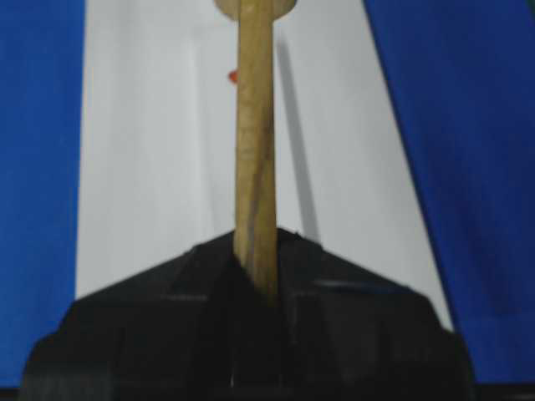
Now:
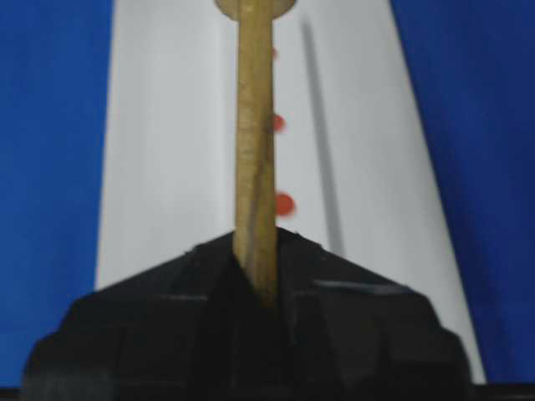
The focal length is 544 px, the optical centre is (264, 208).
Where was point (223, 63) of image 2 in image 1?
[198, 91]
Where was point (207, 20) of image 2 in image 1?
[180, 47]
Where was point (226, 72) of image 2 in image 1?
[202, 100]
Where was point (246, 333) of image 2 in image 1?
moved
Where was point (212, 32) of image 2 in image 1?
[185, 60]
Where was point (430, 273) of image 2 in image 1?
hidden
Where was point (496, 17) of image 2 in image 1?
[475, 26]
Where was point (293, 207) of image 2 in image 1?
hidden
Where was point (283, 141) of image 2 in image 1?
hidden
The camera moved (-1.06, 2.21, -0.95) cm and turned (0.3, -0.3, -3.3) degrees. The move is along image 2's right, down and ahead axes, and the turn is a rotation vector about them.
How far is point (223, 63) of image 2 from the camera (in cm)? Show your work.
In image 1: (198, 91)
Lens distortion: small
Corrected for the turn = (198, 91) rotated by (-0.3, 0.3, 3.3) degrees = (208, 91)
Parallax in y = 91 - 63 = 28 px
Pixels from centre = 91 - 208 = -117 px
Depth = (focal length * move down - pixels from centre * move ahead) / parallax = (544 * 2.21 - (-117) * (-0.95)) / 28 = (1202.24 - 111.15) / 28 = 1091.09 / 28 = 39.0 cm
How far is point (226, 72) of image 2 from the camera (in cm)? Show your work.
In image 1: (202, 100)
Lens distortion: small
Corrected for the turn = (202, 100) rotated by (-0.3, 0.3, 3.3) degrees = (211, 100)
Parallax in y = 100 - 72 = 28 px
Pixels from centre = 100 - 208 = -108 px
Depth = (focal length * move down - pixels from centre * move ahead) / parallax = (544 * 2.21 - (-108) * (-0.95)) / 28 = (1202.24 - 102.6) / 28 = 1099.64 / 28 = 39.3 cm
